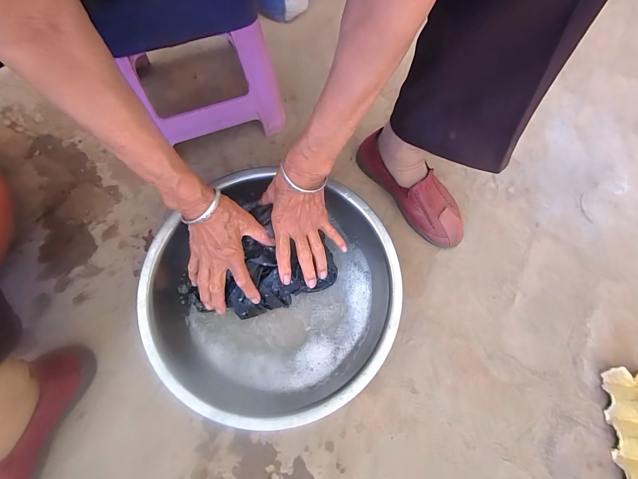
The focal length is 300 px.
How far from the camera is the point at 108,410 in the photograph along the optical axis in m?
0.45

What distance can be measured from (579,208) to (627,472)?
1.382ft

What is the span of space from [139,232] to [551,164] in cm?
79.0

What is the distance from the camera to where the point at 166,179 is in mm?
344

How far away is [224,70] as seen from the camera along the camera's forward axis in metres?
0.66

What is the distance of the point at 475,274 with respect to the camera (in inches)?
21.25

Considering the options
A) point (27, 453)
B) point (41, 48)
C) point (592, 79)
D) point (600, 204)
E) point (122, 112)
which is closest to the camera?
point (41, 48)

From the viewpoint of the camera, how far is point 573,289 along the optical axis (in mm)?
532

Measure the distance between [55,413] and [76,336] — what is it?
0.370 ft

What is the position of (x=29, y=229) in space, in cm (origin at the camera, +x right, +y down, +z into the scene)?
(-50.6, -1.7, 52.9)

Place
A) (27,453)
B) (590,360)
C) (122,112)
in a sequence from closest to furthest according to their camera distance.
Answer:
(122,112) < (27,453) < (590,360)

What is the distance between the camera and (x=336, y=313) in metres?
0.48

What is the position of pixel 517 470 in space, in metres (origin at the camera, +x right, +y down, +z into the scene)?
(0.289, 0.336, 0.443)

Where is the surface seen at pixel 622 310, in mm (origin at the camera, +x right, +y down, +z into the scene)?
(521, 121, 523)

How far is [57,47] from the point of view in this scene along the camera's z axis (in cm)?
24.9

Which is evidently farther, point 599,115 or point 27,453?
point 599,115

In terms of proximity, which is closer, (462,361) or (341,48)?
(341,48)

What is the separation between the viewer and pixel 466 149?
0.40 m

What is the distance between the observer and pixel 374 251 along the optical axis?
1.514ft

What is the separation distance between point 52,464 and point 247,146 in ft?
1.92

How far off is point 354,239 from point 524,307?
12.43 inches

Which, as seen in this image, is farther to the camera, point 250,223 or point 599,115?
point 599,115

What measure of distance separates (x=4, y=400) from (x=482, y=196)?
79.3 centimetres
